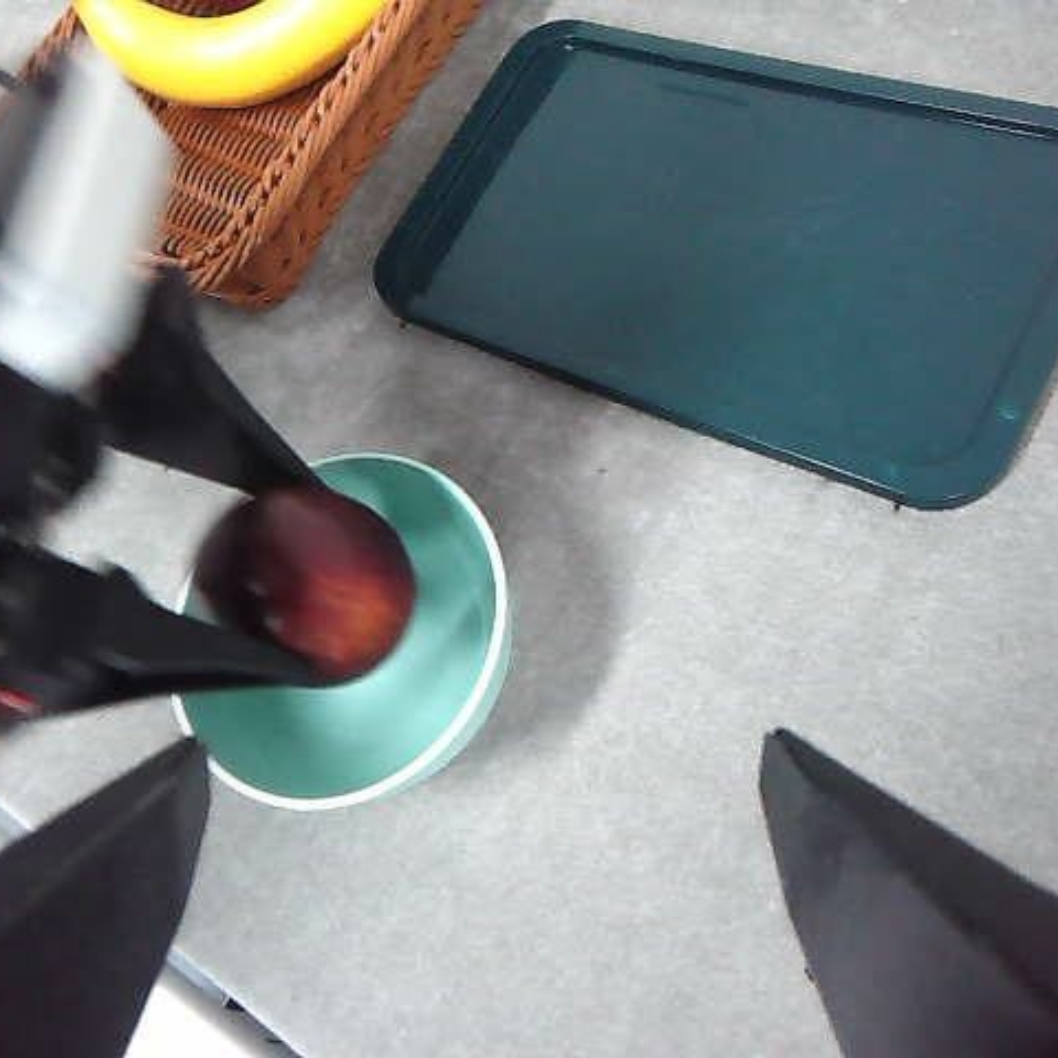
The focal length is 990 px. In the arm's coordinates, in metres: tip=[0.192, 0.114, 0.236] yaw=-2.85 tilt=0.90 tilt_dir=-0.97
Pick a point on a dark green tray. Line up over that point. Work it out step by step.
Dark green tray: at (754, 245)
Where the gripper would land: (729, 931)
Offset right in the image ≈ 0.037 m
Offset up in the image ≈ 0.246 m
Image right, in the arm's axes = (cos(yaw), sin(yaw)) = (cos(-2.85), sin(-2.85)) = (-0.958, -0.287)
Image up, in the arm's axes = (-sin(yaw), cos(yaw)) = (0.287, -0.958)
Move = offset right * image right + offset up * image up = 0.037 * (-0.958, -0.287) + 0.246 * (0.287, -0.958) = (0.035, -0.246) m
Goal = tip + move = (0.192, 0.114) + (0.035, -0.246) = (0.227, -0.132) m
Length of the move = sqrt(0.035^2 + (-0.246)^2) = 0.248 m
Lined up before the move (within 0.02 m)? 0.248 >= 0.02, so no
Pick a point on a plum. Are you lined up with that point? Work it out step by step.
Plum: at (307, 578)
Where the gripper would land: (729, 931)
Offset right in the image ≈ -0.089 m
Offset up in the image ≈ 0.081 m
Image right, in the arm's axes = (cos(yaw), sin(yaw)) = (cos(-2.85), sin(-2.85)) = (-0.958, -0.287)
Image up, in the arm's axes = (-sin(yaw), cos(yaw)) = (0.287, -0.958)
Move = offset right * image right + offset up * image up = -0.089 * (-0.958, -0.287) + 0.081 * (0.287, -0.958) = (0.109, -0.052) m
Goal = tip + move = (0.192, 0.114) + (0.109, -0.052) = (0.301, 0.062) m
Length of the move = sqrt(0.109^2 + (-0.052)^2) = 0.121 m
Lined up (within 0.02 m)? 0.121 >= 0.02, so no
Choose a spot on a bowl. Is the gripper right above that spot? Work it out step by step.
Bowl: at (450, 640)
Where the gripper would land: (729, 931)
Offset right in the image ≈ -0.084 m
Offset up in the image ≈ 0.095 m
Image right, in the arm's axes = (cos(yaw), sin(yaw)) = (cos(-2.85), sin(-2.85)) = (-0.958, -0.287)
Image up, in the arm's axes = (-sin(yaw), cos(yaw)) = (0.287, -0.958)
Move = offset right * image right + offset up * image up = -0.084 * (-0.958, -0.287) + 0.095 * (0.287, -0.958) = (0.108, -0.067) m
Goal = tip + move = (0.192, 0.114) + (0.108, -0.067) = (0.300, 0.047) m
Length of the move = sqrt(0.108^2 + (-0.067)^2) = 0.127 m
Lined up (within 0.02 m)? 0.127 >= 0.02, so no
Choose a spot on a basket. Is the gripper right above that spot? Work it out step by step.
Basket: at (294, 155)
Where the gripper would land: (729, 931)
Offset right in the image ≈ -0.133 m
Offset up in the image ≈ 0.287 m
Image right, in the arm's axes = (cos(yaw), sin(yaw)) = (cos(-2.85), sin(-2.85)) = (-0.958, -0.287)
Image up, in the arm's axes = (-sin(yaw), cos(yaw)) = (0.287, -0.958)
Move = offset right * image right + offset up * image up = -0.133 * (-0.958, -0.287) + 0.287 * (0.287, -0.958) = (0.210, -0.237) m
Goal = tip + move = (0.192, 0.114) + (0.210, -0.237) = (0.402, -0.123) m
Length of the move = sqrt(0.210^2 + (-0.237)^2) = 0.317 m
Lined up (within 0.02 m)? 0.317 >= 0.02, so no
